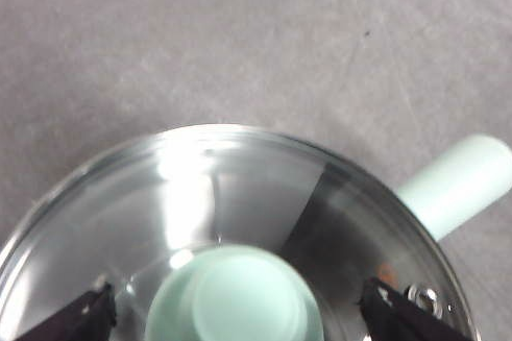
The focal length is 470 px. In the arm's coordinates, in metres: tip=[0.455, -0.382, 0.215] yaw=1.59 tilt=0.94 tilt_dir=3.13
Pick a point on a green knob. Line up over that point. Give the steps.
Green knob: at (234, 332)
Spot straight below the gripper: (243, 295)
Error right in the image ~ -0.003 m
Error up in the image ~ -0.012 m
Image right, in the arm's axes = (cos(yaw), sin(yaw)) = (cos(1.59), sin(1.59)) = (-0.019, 1.000)
Image up, in the arm's axes = (-sin(yaw), cos(yaw)) = (-1.000, -0.019)
Move = error right * image right + error up * image up = -0.003 * (-0.019, 1.000) + (-0.012) * (-1.000, -0.019) = (0.012, -0.003) m
Target = tip + move = (0.455, -0.382) + (0.012, -0.003) = (0.467, -0.385) m
Distance to move = sqrt(0.012**2 + (-0.003)**2) = 0.012 m
Lined up to begin with (within 0.02 m)? 0.012 < 0.02, so yes
